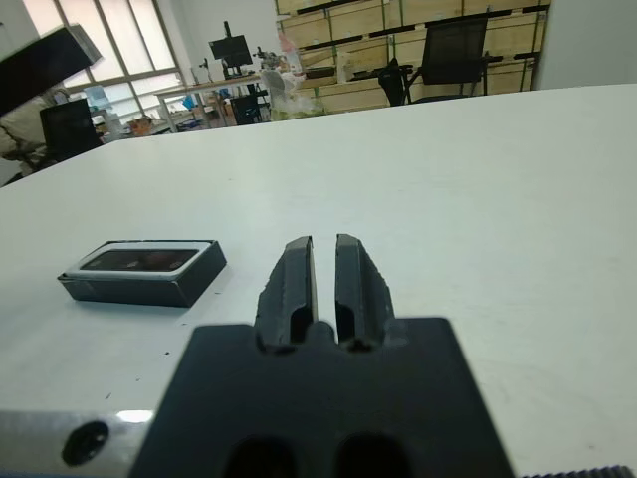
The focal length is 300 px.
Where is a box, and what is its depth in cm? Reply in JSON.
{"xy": [180, 293], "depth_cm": 18.5}
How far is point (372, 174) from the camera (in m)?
0.342
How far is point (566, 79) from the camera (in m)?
2.091
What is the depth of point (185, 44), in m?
3.884
